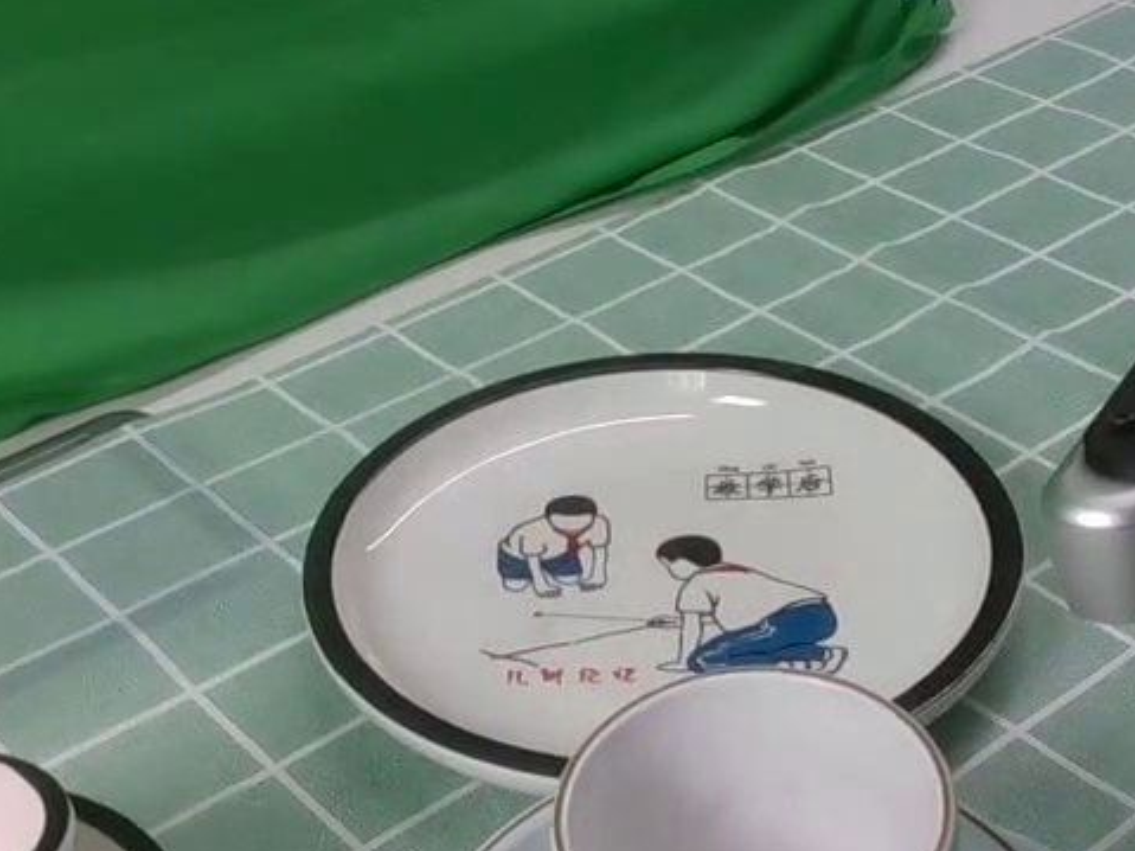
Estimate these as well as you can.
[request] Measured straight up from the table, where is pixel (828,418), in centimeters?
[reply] 1.6 cm
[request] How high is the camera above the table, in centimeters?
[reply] 35.8 cm
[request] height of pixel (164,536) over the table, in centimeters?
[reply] 0.0 cm
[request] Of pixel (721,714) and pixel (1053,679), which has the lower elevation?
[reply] Pixel (1053,679)
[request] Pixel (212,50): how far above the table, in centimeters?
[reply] 9.7 cm
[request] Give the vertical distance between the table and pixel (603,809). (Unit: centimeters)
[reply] 7.8 cm
